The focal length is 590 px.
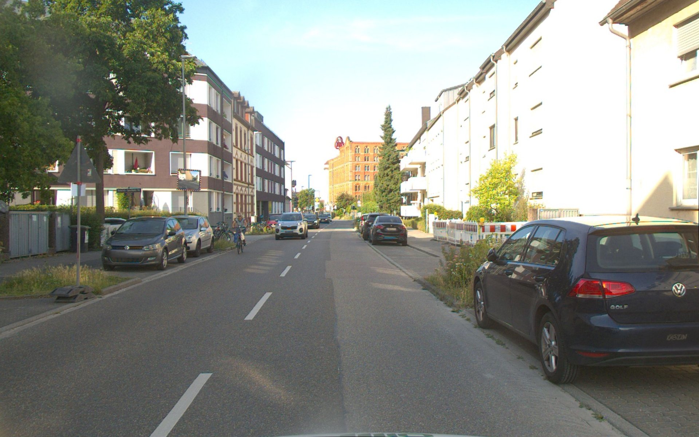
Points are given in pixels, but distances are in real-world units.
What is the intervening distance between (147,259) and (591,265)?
13.4 m

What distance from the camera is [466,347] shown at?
22.4 feet

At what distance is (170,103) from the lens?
3006 cm

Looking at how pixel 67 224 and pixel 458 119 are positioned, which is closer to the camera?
pixel 67 224

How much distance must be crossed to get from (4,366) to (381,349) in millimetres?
4005

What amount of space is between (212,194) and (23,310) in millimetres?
42312

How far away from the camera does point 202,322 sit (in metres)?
8.41

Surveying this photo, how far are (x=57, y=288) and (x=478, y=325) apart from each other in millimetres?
8648

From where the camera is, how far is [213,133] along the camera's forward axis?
51286mm

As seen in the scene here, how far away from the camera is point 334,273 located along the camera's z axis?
1538 centimetres

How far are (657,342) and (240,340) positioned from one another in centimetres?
460

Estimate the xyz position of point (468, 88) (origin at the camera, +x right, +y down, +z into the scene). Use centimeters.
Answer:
(759, -804, 3930)

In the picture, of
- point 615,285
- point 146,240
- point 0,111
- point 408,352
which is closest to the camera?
point 615,285

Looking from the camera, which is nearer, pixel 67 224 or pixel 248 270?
pixel 248 270

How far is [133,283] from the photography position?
1330cm

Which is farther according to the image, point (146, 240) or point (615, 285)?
point (146, 240)

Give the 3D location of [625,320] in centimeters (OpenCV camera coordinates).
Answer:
(221, 82, 480)

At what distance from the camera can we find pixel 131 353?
656cm

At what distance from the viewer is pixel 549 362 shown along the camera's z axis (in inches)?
220

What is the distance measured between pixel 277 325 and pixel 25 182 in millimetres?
16366

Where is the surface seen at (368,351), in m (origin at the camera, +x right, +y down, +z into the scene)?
(0.15, 1.48, 6.66)

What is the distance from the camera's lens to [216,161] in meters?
52.4

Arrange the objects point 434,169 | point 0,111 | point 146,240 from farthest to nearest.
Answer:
point 434,169
point 0,111
point 146,240
